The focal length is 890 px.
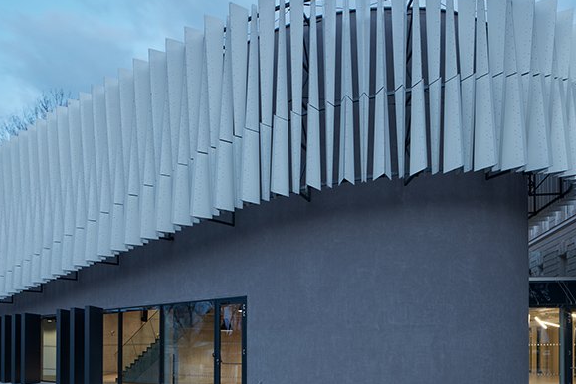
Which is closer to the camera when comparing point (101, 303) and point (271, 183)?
point (271, 183)

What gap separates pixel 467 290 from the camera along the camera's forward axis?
21.2 metres

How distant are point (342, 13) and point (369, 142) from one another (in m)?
3.12

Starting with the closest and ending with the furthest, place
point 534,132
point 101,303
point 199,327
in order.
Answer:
point 534,132 < point 199,327 < point 101,303

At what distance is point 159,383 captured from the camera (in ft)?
84.6

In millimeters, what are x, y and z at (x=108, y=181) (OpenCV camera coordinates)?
(-5453, -318, 27037)

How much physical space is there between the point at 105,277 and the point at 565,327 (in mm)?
14336

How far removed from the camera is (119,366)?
2745 centimetres

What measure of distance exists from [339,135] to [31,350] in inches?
630

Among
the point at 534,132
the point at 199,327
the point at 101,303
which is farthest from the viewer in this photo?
the point at 101,303

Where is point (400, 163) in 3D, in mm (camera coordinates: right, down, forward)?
(2522, -637, 20072)

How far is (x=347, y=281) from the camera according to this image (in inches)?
835

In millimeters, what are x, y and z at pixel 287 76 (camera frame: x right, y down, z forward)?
(-25, -2789, 21421)

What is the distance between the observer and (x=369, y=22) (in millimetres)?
20465

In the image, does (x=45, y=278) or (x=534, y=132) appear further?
(x=45, y=278)

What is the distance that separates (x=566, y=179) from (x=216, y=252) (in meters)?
9.17

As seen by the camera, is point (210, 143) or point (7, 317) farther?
point (7, 317)

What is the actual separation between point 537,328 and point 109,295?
1331 cm

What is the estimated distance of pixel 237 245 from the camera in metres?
23.3

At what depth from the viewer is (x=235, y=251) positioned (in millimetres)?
23373

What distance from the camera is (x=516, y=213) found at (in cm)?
2257

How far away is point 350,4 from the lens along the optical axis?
23181 millimetres

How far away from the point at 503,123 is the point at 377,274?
4.51m
